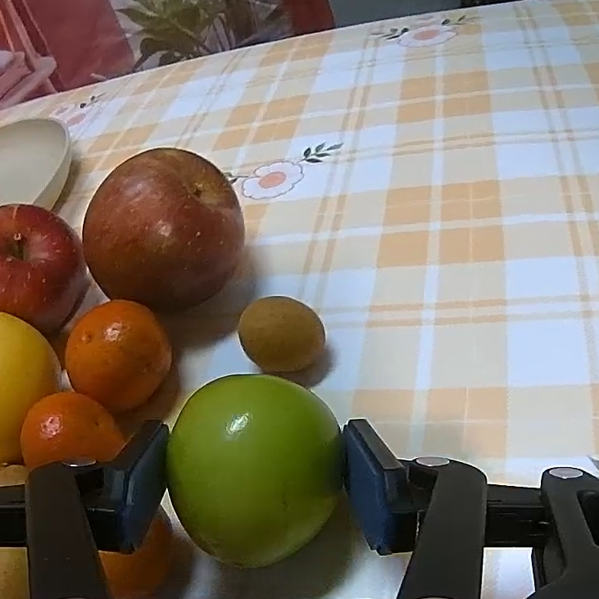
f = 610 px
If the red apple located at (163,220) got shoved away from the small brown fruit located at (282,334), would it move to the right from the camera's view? no
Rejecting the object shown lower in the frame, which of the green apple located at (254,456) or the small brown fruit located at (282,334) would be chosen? the small brown fruit
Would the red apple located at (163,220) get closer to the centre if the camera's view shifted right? no
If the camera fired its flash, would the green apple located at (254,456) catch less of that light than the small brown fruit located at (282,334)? no
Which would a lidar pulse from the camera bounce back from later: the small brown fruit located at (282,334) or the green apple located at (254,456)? the small brown fruit
